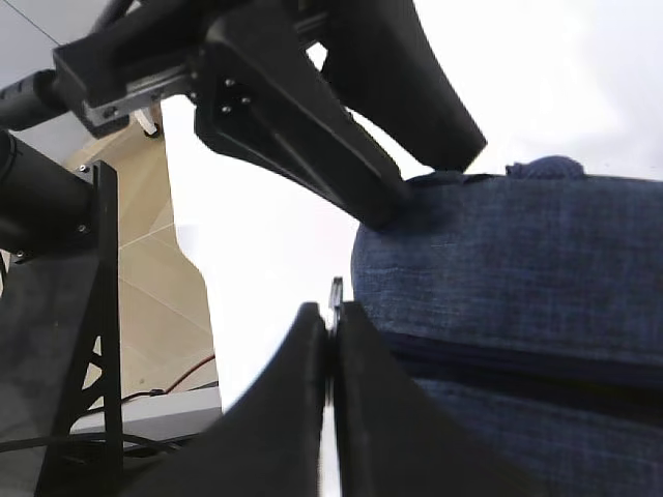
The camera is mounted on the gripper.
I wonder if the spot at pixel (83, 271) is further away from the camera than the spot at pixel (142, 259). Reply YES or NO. NO
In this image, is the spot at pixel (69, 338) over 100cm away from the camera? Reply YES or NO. NO
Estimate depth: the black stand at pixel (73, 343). 49.0cm or so.
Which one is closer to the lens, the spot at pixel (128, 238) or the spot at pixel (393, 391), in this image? Should be the spot at pixel (393, 391).
